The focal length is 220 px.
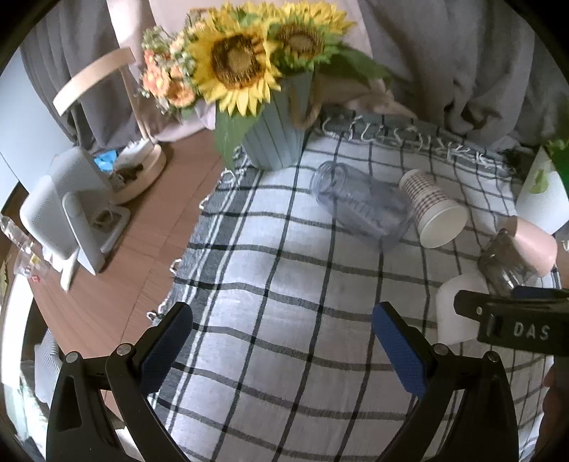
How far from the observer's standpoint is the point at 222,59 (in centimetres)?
14.7

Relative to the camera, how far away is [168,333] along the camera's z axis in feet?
0.254

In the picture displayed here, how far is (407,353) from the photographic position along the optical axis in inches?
2.61

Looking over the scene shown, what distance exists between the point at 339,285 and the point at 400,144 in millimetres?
314

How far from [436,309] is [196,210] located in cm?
35.8

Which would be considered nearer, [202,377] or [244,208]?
[202,377]

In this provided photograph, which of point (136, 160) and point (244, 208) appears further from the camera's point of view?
point (136, 160)

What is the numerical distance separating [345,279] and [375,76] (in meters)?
0.300

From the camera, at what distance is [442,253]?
232 millimetres

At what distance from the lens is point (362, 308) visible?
0.214m

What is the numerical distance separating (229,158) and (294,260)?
0.140 meters

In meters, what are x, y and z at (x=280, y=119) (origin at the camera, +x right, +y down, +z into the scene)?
(-0.003, -0.160, 0.258)

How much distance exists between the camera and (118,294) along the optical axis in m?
0.260

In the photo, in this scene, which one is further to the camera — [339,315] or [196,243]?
[196,243]

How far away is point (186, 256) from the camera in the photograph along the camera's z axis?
275 mm

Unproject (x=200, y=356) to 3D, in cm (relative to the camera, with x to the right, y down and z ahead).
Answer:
(-8.9, 12.7, 20.3)

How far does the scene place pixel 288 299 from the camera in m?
0.229

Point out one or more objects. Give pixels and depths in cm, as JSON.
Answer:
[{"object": "wooden table", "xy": [149, 227], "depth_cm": 32.2}]
